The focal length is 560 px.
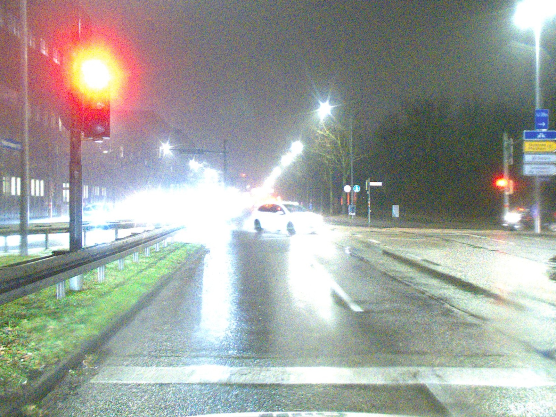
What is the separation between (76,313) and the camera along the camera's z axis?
21.6ft

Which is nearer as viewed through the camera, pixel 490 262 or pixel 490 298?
pixel 490 298

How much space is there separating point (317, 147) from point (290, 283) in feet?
153

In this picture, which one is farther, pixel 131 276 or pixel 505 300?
pixel 131 276

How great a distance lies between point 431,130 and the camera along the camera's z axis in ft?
229

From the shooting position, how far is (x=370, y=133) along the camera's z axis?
5848cm

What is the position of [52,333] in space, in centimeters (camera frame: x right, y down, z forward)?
(-227, 120, 564)

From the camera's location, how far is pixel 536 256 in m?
16.7

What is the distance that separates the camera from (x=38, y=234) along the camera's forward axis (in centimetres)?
1557

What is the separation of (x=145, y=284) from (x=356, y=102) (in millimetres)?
48554

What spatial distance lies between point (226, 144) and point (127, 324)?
3871 centimetres

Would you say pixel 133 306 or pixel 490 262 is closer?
pixel 133 306

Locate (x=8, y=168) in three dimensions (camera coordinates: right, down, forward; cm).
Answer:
(-2575, -364, 5346)

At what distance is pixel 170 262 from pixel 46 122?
187 ft

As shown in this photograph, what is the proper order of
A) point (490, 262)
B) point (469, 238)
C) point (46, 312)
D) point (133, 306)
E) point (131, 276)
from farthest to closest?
point (469, 238), point (490, 262), point (131, 276), point (133, 306), point (46, 312)

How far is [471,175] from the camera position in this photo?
191 feet

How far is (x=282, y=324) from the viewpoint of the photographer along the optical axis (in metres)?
7.44

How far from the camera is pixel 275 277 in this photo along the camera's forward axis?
1199 cm

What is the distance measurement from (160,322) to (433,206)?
2033 inches

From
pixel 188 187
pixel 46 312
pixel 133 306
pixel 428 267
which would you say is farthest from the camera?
pixel 188 187

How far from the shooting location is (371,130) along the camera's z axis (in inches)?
2333

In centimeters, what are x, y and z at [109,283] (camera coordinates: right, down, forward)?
(-279, 118, 929)

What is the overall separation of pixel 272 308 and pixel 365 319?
4.98 feet
